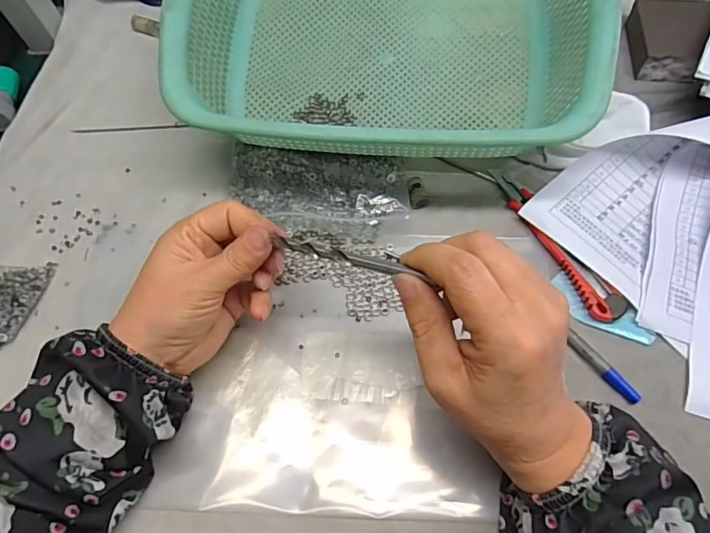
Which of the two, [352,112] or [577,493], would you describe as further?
[352,112]

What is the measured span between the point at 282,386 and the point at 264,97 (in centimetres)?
23.4

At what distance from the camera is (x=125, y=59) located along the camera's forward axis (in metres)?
0.449

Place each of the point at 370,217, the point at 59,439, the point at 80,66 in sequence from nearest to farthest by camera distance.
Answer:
the point at 59,439 → the point at 370,217 → the point at 80,66

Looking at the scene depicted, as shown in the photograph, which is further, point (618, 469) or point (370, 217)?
point (370, 217)

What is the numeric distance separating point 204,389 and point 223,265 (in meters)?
0.099

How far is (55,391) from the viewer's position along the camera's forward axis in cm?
25.2

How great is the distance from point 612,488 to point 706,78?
314 mm

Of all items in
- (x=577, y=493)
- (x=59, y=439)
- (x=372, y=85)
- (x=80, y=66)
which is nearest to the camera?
(x=577, y=493)

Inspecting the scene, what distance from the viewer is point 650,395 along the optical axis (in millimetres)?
302

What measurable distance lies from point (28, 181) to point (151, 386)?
24.2cm

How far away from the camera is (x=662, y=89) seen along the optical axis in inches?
16.06

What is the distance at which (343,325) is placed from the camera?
331mm

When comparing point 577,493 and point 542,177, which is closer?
point 577,493

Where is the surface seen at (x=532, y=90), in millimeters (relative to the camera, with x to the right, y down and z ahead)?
(138, -138, 375)

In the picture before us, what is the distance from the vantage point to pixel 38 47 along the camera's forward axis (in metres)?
0.449

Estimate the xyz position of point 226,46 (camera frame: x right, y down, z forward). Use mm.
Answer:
(-104, -179, 393)

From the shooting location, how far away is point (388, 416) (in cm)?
30.1

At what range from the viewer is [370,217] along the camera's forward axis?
36.1 centimetres

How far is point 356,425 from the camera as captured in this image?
30.0 cm

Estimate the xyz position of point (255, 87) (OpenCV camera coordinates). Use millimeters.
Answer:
(-82, -148, 400)

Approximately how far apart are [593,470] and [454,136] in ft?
0.651

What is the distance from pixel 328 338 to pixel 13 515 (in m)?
0.187
